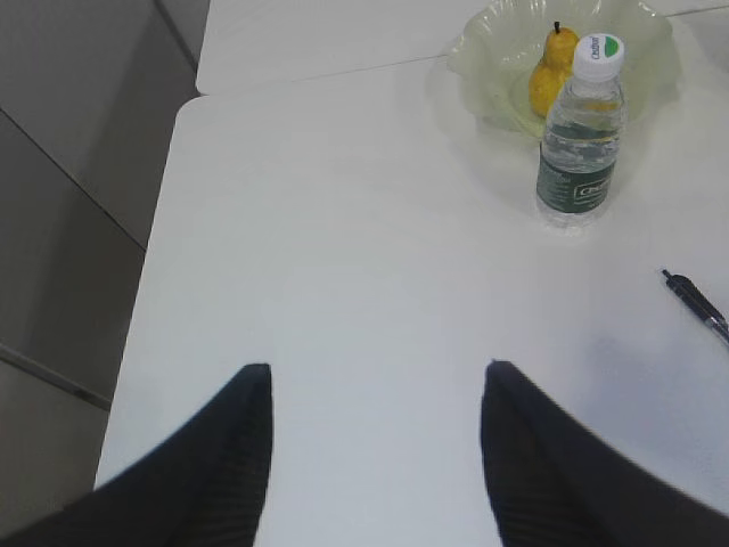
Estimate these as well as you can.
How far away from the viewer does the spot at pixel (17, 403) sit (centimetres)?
The spot at pixel (17, 403) sits about 90.4 centimetres away.

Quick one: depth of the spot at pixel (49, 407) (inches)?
Approximately 38.4 inches.

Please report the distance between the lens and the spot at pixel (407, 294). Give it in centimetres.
Somewhere near 50.9 centimetres.

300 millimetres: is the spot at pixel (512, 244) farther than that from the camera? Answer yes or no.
Yes.

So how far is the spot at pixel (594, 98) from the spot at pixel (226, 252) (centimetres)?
I'd say 36.8 centimetres.

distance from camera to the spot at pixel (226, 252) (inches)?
It's about 22.7 inches away.

